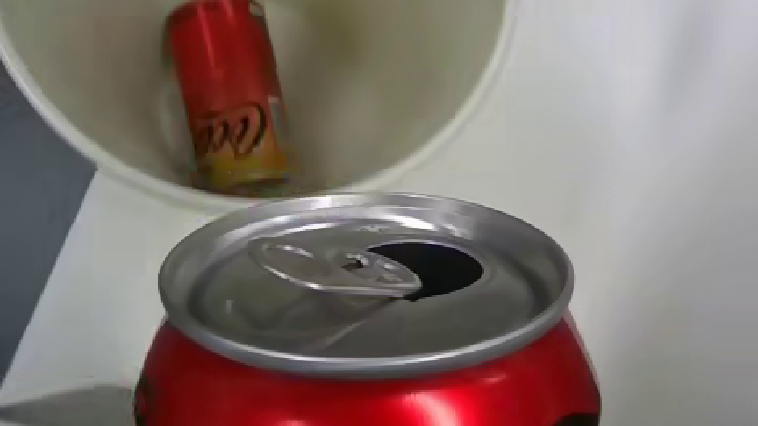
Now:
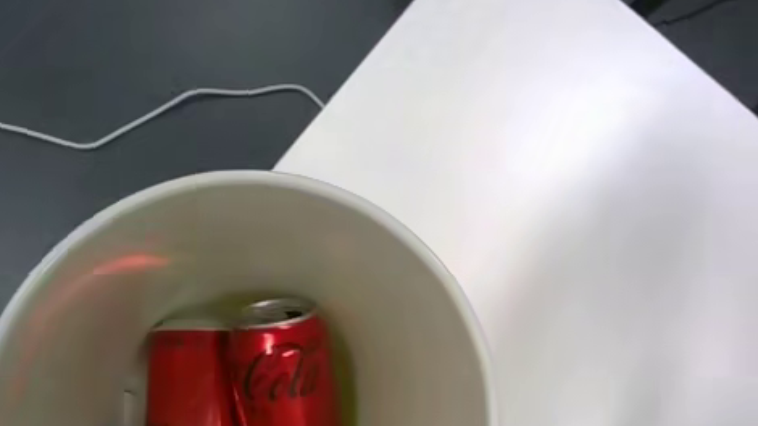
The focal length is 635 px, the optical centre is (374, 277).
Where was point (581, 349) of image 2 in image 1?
out of view
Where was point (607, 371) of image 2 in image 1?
[633, 11]
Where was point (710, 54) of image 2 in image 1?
out of view
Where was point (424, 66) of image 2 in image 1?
out of view
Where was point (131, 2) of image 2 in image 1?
out of view
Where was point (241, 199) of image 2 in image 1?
out of view
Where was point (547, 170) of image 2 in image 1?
out of view
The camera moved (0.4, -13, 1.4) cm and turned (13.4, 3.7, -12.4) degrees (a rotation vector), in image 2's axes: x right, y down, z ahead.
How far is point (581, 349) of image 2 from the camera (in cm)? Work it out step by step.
Same point in image 1: out of view, so can't triangulate
Depth by eye ≈ 55.9 cm
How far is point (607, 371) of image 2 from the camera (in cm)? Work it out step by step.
Same point in image 1: (633, 11)
Lens distortion: small
With the camera's turn undone = (633, 11) rotated by (-13.4, -3.7, 12.4) degrees = (605, 227)
Disparity in y = 227 - 371 = -144 px
Pixels from centre = 227 - 277 = -50 px
Depth = (focal length * move down - pixels from centre * move ahead) / disparity = (635 * (-13) - (-50) * 1.4) / (-144) = (-8255 - (-70)) / (-144) = -8185 / (-144) = 56.8 cm
